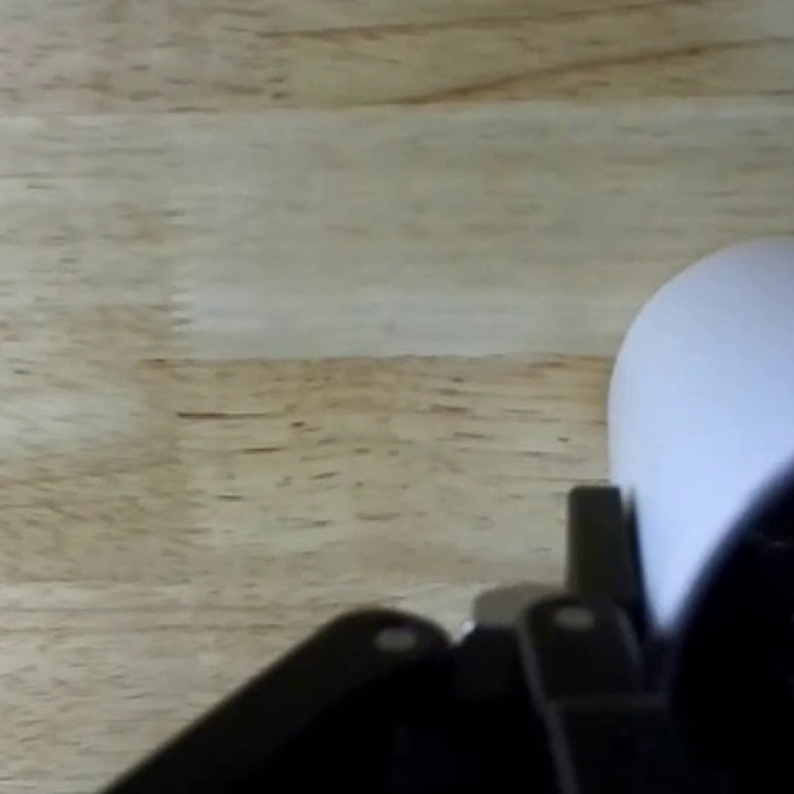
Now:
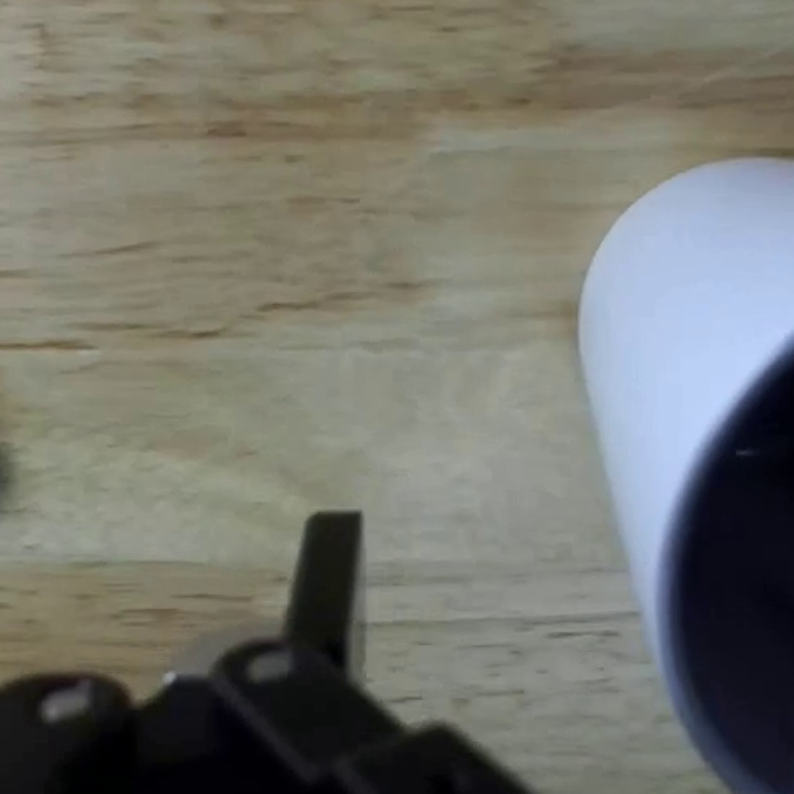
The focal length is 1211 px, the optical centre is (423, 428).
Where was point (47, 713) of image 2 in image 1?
on the gripper
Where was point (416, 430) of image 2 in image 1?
out of view
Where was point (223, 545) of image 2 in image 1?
out of view
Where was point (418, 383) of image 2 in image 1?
out of view
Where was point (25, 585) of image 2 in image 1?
out of view
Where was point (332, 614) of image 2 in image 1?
on the gripper
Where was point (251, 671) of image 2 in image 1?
on the gripper
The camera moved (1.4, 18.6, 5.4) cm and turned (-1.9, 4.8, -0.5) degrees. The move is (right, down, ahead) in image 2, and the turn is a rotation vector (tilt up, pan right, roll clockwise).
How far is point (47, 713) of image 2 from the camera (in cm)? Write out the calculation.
In image 1: it moves with the camera, so can't triangulate
Depth ~ 10.9 cm
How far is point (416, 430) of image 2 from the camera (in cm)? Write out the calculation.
In image 1: out of view, so can't triangulate
Depth ~ 26.9 cm
